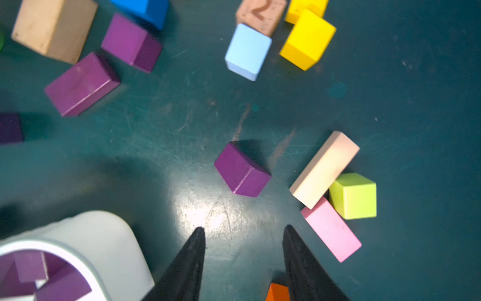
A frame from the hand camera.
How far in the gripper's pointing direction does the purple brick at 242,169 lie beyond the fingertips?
about 6.5 centimetres

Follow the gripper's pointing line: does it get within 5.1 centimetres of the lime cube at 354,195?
no

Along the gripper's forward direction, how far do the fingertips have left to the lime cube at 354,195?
about 5.5 centimetres

